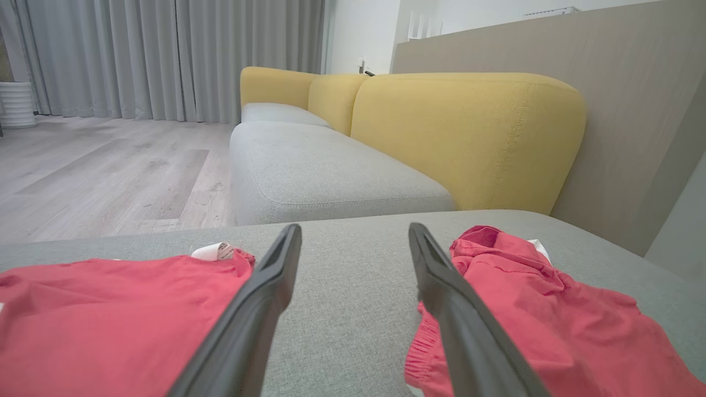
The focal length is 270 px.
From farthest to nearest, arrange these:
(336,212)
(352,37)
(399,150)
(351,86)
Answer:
1. (352,37)
2. (351,86)
3. (399,150)
4. (336,212)

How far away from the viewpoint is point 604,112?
0.728m

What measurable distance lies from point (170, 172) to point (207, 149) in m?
0.586

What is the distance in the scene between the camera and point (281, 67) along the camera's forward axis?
3194 millimetres

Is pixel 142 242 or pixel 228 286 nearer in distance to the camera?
pixel 228 286

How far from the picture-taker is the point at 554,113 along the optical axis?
67.2 cm

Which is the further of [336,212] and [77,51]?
[77,51]

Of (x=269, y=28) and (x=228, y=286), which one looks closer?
(x=228, y=286)

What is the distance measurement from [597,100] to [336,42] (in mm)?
2622

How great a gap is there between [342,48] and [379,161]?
88.04 inches

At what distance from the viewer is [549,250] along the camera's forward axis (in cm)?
41.3

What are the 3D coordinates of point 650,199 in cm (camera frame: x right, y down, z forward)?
(79.3, -2.9, 67.8)

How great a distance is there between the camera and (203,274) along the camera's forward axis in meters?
0.238

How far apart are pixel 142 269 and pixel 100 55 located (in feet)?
12.084

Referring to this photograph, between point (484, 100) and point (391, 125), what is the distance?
499 mm

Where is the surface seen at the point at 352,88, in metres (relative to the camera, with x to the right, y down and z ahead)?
(-0.001, -0.743, 1.627)

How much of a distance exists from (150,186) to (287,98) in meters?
1.633

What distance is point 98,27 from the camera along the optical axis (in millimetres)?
2463

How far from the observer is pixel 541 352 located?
0.573 feet

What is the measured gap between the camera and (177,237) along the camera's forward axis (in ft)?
1.064

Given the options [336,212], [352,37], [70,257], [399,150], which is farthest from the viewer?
[352,37]

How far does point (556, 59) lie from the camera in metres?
0.844

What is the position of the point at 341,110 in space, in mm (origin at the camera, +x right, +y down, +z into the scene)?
(-76, -654, 1741)
